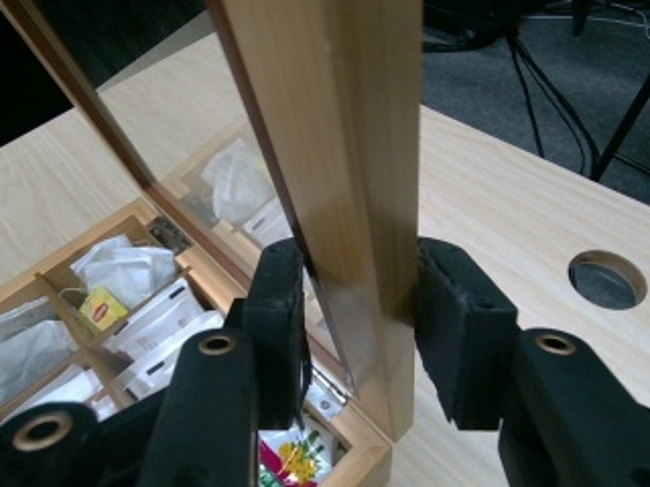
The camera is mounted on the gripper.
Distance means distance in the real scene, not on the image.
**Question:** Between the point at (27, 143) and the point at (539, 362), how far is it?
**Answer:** Estimated: 571 mm.

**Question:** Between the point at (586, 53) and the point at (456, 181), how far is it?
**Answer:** Estimated: 1522 mm.

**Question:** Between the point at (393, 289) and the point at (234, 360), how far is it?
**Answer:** Estimated: 36 mm.

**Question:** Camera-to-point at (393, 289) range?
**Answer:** About 87 mm from the camera.

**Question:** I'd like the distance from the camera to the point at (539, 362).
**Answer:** 65 mm or so.

